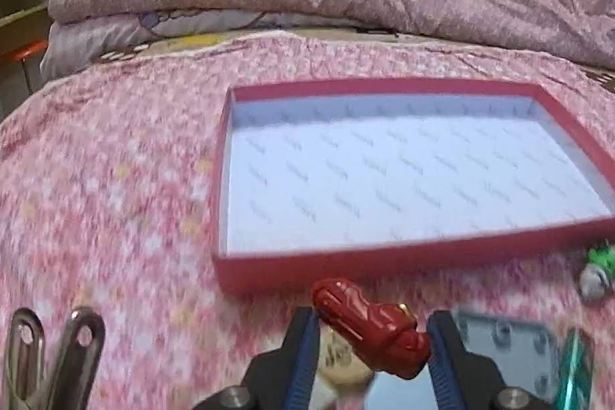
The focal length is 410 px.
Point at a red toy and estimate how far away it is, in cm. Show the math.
Pixel: (383, 336)
Edges: (350, 344), (390, 304)
Size in pixels = √((390 − 350)² + (344 − 304)²) = 57 px
Physical size ≈ 1.6 cm
Distance = focal length × physical size ÷ size in pixels = 410 × 1.6 ÷ 57 = 11.5 cm
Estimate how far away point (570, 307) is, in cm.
21.7
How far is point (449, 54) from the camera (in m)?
0.58
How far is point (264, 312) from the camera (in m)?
0.20
